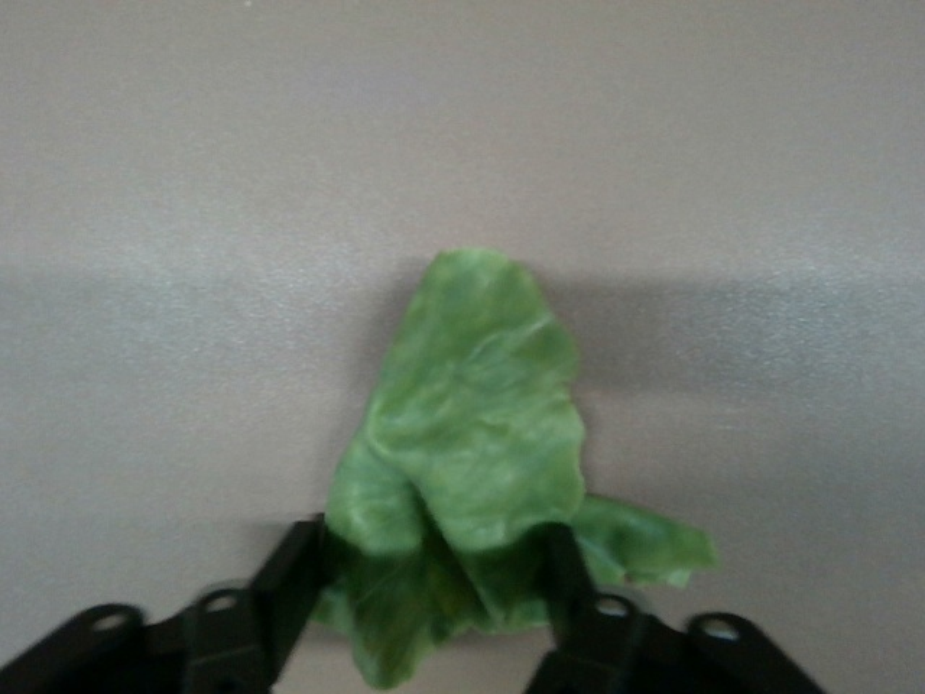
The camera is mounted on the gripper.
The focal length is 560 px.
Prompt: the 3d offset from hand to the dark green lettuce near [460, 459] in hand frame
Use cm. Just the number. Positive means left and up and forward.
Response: [-0.9, +4.0, -2.9]

